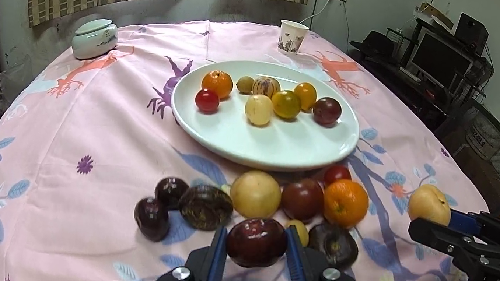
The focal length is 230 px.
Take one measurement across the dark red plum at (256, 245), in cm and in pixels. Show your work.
Real size ≈ 2.5 cm
Edge pixels: (255, 218), (257, 267)
Size in pixels = √((257 - 255)² + (267 - 218)²) = 49 px
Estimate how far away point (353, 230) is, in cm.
21.0
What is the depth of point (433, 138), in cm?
36.8
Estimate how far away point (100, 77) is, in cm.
33.6
